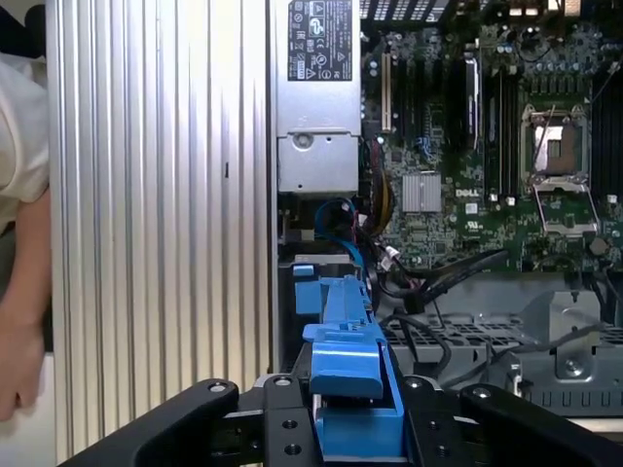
the blue carrier at pixel <350, 374> z-depth = 10.4 cm
depth to the spot at pixel <589, 228> = 43.8 cm
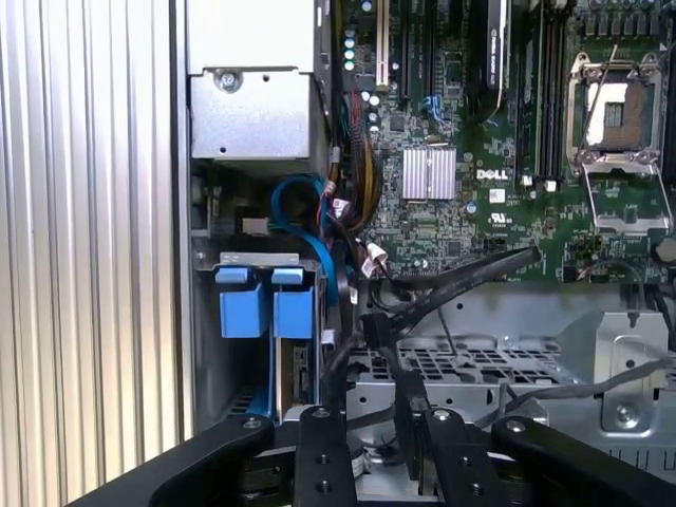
the spot at pixel <73, 191> z-depth = 38.6 cm
depth to the spot at pixel <329, 278> = 27.0 cm
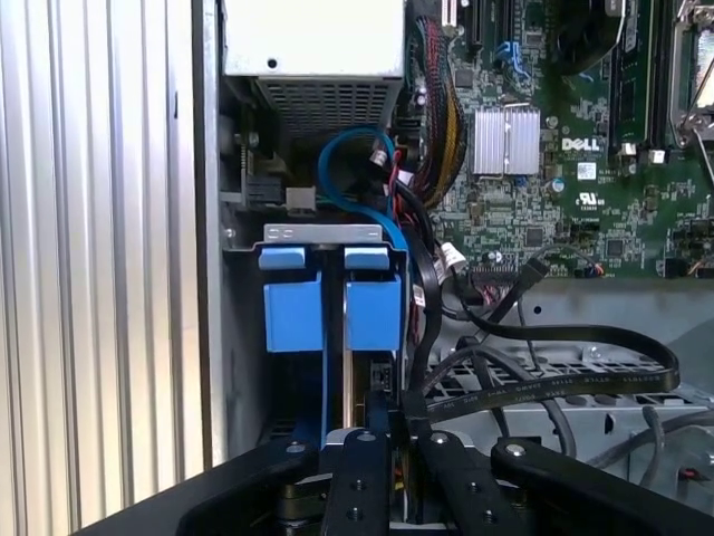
the spot at pixel <357, 474> z-depth = 9.6 cm
depth to the spot at pixel <629, 69> = 28.0 cm
